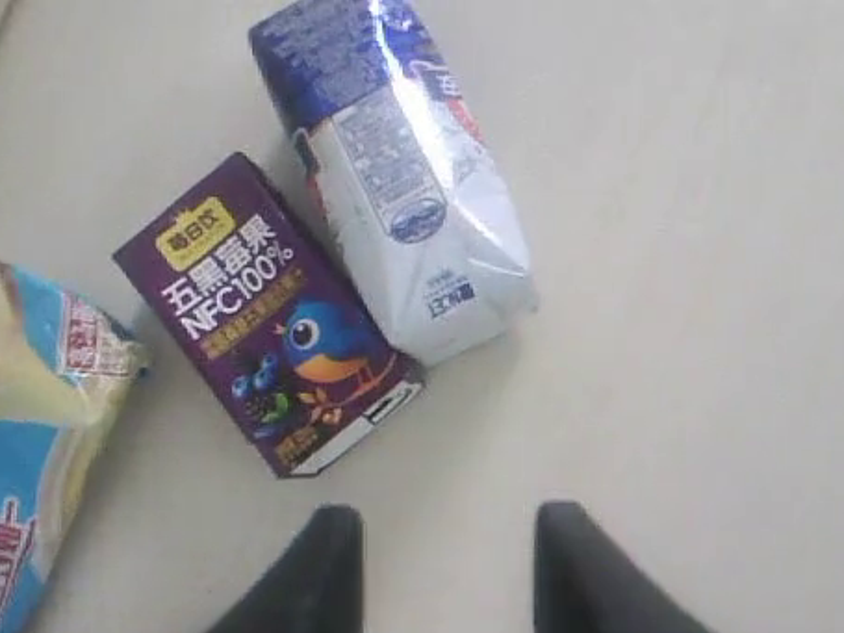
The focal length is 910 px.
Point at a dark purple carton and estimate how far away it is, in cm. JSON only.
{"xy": [266, 312], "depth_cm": 26.1}
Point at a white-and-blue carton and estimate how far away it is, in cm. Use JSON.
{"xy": [394, 164], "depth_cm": 24.1}
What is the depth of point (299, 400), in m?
0.255
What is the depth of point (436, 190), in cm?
23.9
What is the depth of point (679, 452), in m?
0.274
